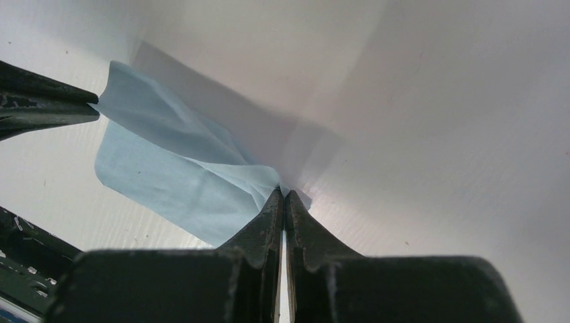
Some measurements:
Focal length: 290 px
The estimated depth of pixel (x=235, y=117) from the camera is 169 mm.
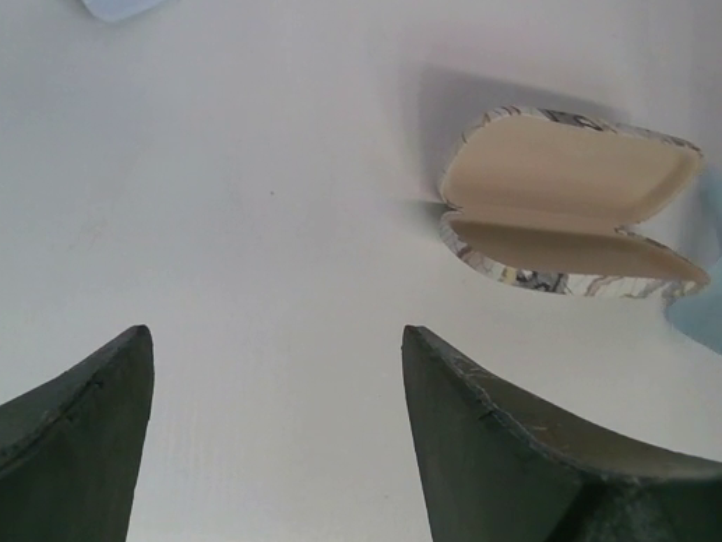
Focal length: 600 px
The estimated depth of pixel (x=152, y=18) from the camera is 257 mm.
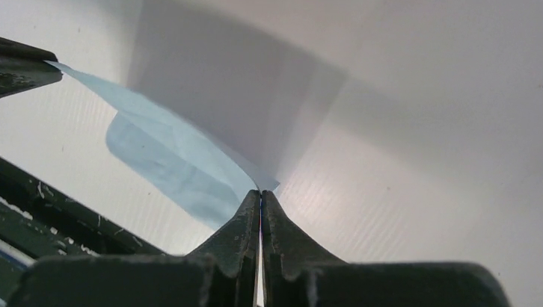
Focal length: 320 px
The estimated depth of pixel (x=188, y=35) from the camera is 205 mm.
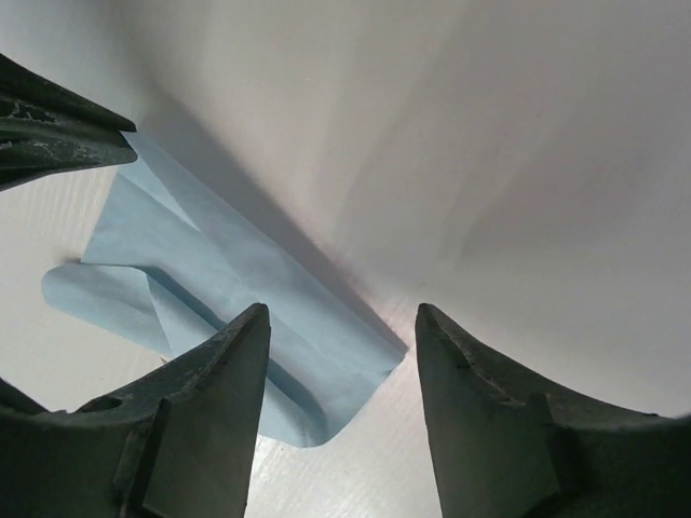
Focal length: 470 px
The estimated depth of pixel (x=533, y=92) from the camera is 141 mm.
